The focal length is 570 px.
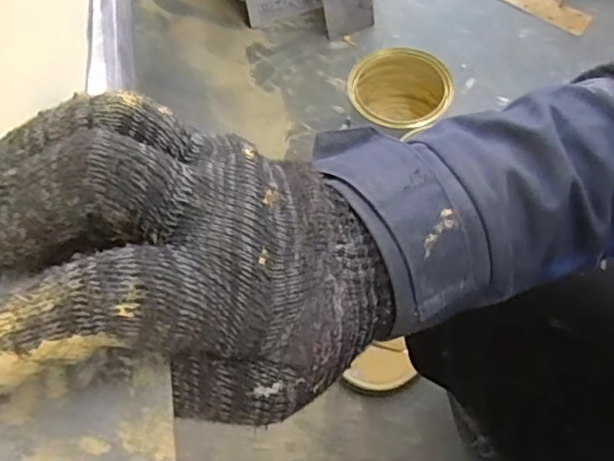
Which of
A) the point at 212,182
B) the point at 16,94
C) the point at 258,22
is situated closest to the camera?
the point at 212,182

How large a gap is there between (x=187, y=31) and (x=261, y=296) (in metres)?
1.06

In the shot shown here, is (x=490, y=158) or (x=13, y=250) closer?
(x=13, y=250)

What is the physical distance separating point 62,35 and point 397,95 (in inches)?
22.95

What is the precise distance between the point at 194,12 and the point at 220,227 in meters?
1.08

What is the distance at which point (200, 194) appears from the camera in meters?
0.18

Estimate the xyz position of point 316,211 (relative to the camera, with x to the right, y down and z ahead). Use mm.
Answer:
(4, -8, 208)

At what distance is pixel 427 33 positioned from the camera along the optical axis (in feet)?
3.50

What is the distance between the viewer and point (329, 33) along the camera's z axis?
1073 millimetres

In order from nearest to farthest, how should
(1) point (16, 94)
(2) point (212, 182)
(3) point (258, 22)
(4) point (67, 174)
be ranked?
(4) point (67, 174) < (2) point (212, 182) < (1) point (16, 94) < (3) point (258, 22)

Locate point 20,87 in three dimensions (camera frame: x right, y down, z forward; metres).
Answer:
(-0.260, -0.134, 0.552)

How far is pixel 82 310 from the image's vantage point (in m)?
0.15

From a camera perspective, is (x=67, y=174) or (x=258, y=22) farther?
(x=258, y=22)

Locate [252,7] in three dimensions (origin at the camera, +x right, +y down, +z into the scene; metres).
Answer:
(-0.106, -0.432, 1.078)

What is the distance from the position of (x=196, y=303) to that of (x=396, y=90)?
0.86 m

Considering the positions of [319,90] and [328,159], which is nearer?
[328,159]

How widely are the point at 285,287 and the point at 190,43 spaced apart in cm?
102.6

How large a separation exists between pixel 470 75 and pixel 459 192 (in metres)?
0.84

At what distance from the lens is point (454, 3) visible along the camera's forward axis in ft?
3.55

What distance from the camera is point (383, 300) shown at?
0.23 m

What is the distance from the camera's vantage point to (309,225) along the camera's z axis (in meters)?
0.20

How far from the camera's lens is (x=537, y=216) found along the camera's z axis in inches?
9.86

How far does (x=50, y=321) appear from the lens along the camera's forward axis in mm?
153
